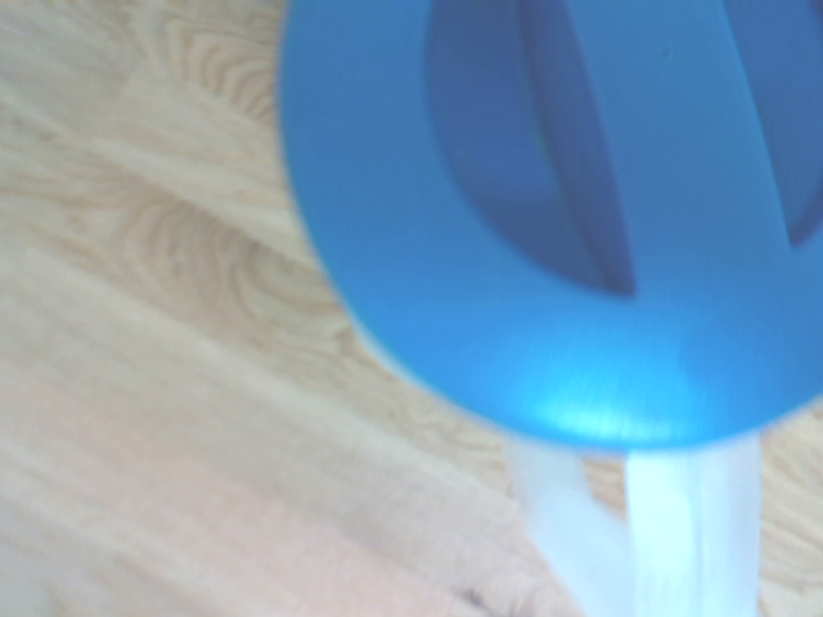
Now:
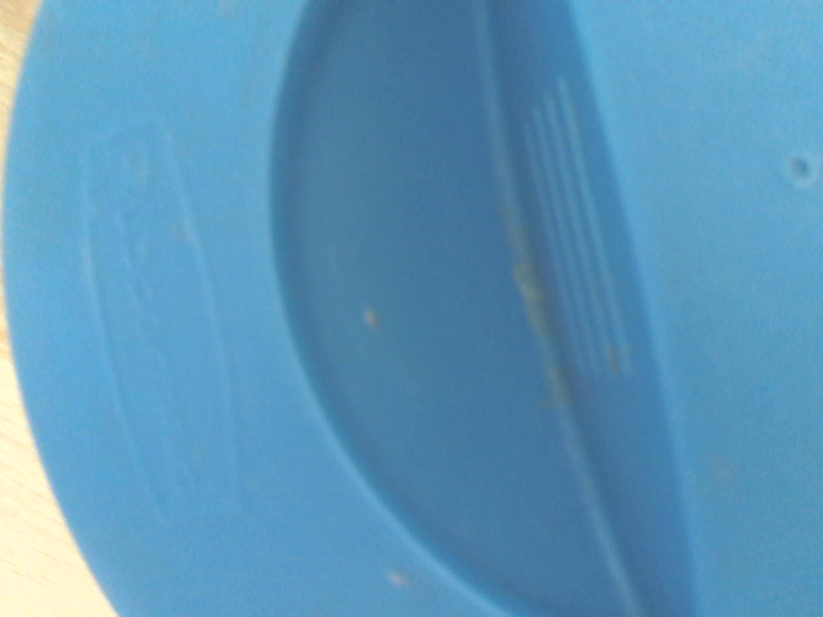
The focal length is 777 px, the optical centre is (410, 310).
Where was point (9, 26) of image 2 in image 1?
out of view
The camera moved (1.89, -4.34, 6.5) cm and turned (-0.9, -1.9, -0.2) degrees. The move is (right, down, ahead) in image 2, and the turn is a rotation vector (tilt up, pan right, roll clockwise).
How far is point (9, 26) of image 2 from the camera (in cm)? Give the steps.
Match in image 1: out of view, so can't triangulate
Depth ≈ 30.5 cm
